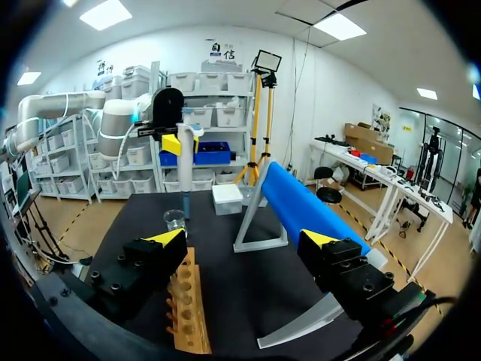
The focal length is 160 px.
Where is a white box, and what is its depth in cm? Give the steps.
Location: (228, 195)
Opposite edges: (214, 200), (242, 197)
Size in the image = √((242 − 214)² + (200 − 197)²) = 28 px
Real size ≈ 10.3 cm
Depth = focal length × real size / size in the image = 160 × 10.3 / 28 = 58.9 cm
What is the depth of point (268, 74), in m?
1.631
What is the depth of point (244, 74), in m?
1.544
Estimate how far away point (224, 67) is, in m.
1.905
